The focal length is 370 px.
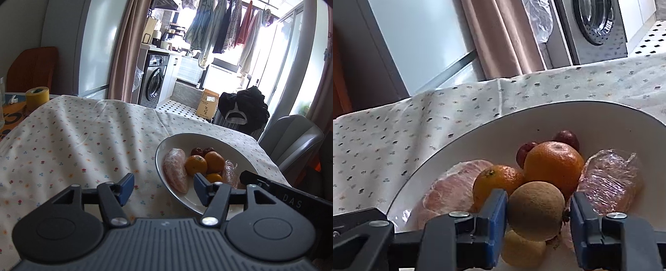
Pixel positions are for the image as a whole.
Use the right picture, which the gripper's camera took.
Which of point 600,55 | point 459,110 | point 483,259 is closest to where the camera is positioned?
point 483,259

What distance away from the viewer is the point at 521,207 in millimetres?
127

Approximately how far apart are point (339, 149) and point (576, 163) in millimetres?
383

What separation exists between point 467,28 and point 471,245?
47.47 inches

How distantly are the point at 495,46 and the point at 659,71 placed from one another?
0.940 metres

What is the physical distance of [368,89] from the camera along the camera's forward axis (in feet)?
3.772

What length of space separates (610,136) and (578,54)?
153.4cm

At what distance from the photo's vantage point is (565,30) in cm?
164.9

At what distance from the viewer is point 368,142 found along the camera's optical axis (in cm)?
48.6

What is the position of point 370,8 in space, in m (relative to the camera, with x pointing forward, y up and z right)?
(0.948, 0.344, -0.367)

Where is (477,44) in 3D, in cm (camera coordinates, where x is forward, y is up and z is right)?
(123.4, 30.5, -7.7)

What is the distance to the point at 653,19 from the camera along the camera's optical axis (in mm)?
2426

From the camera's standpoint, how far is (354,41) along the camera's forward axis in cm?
106.9

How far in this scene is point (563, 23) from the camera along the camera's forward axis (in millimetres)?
1626

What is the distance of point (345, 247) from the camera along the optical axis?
3.28 inches

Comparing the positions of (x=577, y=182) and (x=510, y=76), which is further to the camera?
(x=510, y=76)

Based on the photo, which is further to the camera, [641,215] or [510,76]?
[510,76]
